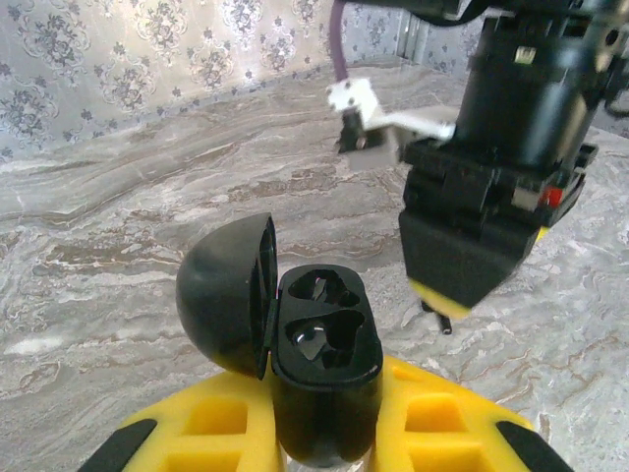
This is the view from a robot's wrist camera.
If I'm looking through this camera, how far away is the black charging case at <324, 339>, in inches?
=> 3.0
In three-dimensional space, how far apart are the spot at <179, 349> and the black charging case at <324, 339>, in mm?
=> 208
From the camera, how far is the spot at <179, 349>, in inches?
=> 10.0
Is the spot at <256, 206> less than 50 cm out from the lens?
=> Yes.
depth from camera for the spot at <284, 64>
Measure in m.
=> 0.606
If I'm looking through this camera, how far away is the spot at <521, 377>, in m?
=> 0.253
